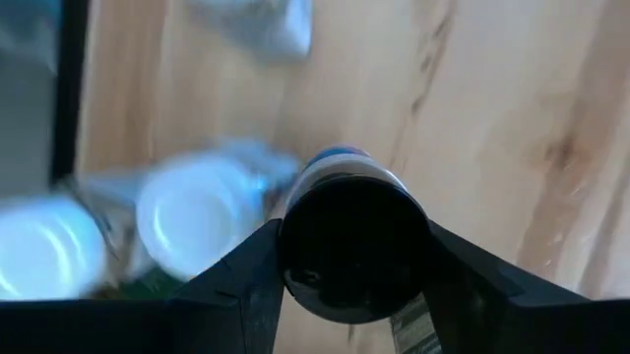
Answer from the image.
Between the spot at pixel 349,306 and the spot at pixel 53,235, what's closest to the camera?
The spot at pixel 349,306
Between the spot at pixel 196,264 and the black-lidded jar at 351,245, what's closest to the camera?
The black-lidded jar at 351,245
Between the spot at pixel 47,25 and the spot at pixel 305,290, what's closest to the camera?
The spot at pixel 305,290
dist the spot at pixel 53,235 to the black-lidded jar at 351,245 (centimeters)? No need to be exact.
12 centimeters
